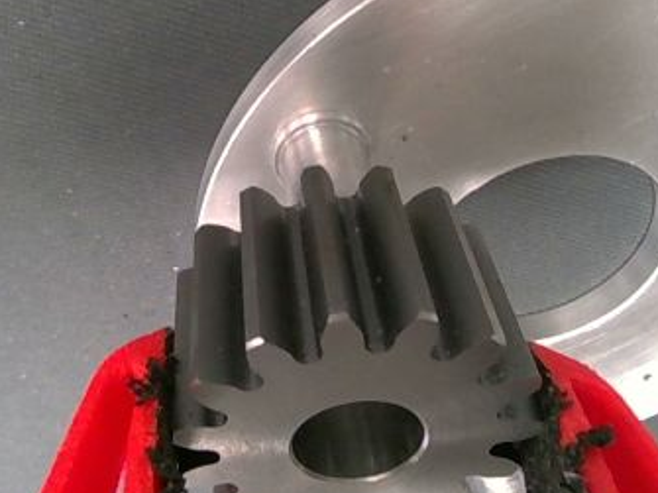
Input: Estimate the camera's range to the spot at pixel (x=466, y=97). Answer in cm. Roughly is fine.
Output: About 12 cm.
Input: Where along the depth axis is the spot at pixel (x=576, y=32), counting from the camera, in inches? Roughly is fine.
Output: Close to 5 in.
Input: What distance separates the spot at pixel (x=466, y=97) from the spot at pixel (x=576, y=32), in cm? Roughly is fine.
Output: Somewhere around 2 cm.
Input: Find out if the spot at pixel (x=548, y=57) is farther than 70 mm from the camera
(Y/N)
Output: Y
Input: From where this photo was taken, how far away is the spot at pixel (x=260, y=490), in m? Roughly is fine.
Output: Somewhere near 0.09 m.
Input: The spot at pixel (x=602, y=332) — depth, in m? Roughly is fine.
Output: The camera is 0.17 m from the spot at pixel (x=602, y=332).
